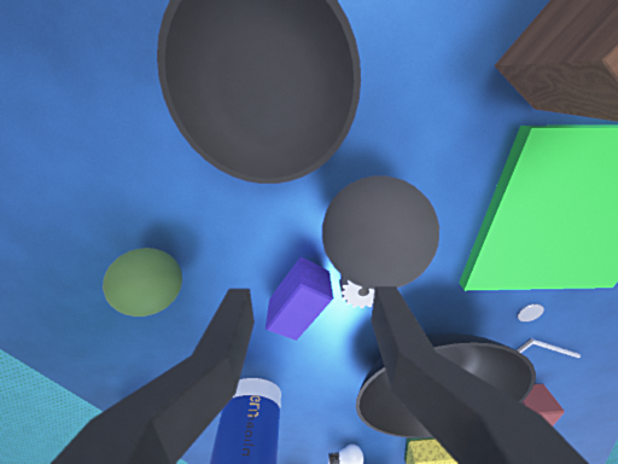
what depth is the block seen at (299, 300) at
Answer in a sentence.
From where the picture was taken, the block seen at (299, 300) is about 15.5 centimetres away.
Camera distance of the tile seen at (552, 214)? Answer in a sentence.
The z-distance from the camera to the tile seen at (552, 214) is 15.4 centimetres.
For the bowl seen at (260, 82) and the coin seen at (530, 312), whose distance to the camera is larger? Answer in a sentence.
Of the two, the bowl seen at (260, 82) and the coin seen at (530, 312), the farther is the coin.
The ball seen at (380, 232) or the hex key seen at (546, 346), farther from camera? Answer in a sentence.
Of the two, the ball seen at (380, 232) and the hex key seen at (546, 346), the farther is the hex key.
